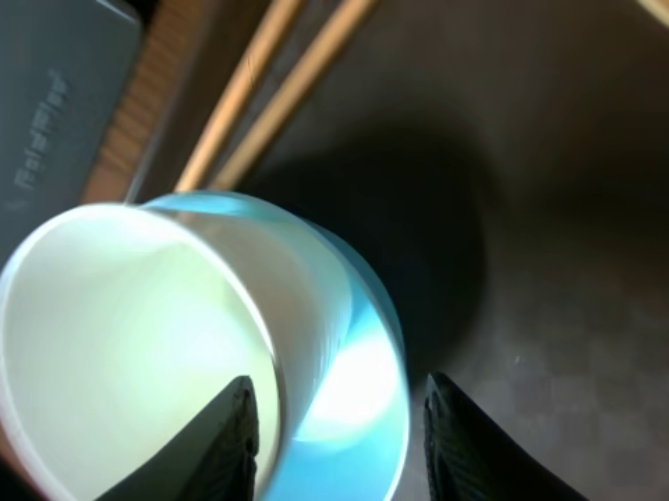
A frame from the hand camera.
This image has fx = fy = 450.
<question>Is the distance from the camera to the spot at (x=579, y=25) greater than the distance to the spot at (x=38, y=63)? Yes or no?</question>
<answer>no</answer>
<question>Does the spot at (x=605, y=234) sit beyond the 21 cm mark from the camera? Yes or no?</question>
<answer>no</answer>
<question>Estimate depth: the spot at (x=658, y=356). Use cm. Just the number.</question>
<answer>13.7</answer>
